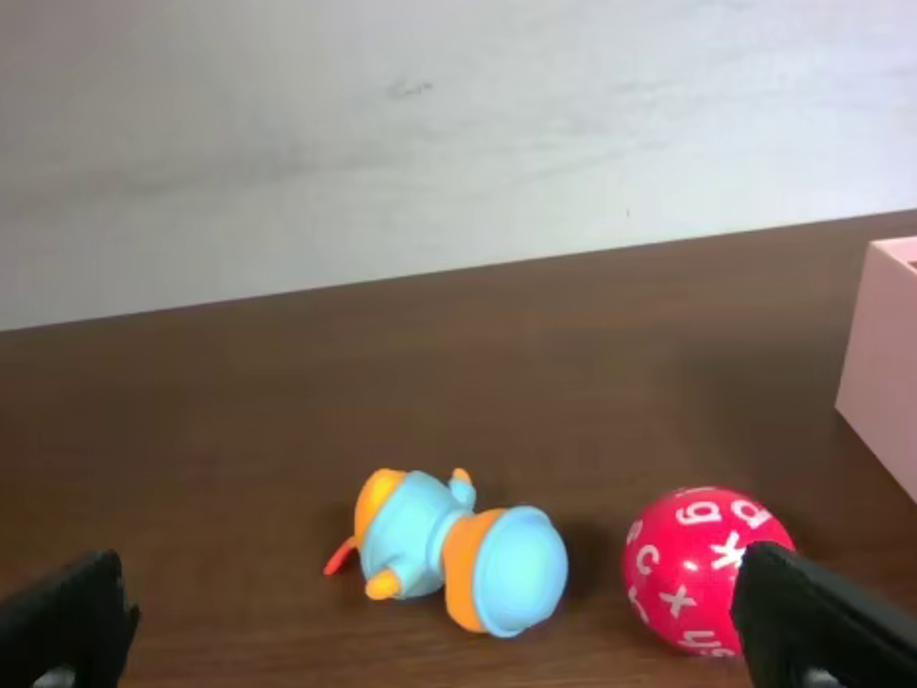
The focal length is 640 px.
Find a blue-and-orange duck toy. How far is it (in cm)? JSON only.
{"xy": [430, 545], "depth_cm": 28.1}
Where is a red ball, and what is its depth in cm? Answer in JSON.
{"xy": [692, 536], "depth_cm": 23.7}
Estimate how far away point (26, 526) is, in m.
0.385
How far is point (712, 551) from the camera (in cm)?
23.0
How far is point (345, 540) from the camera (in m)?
0.336
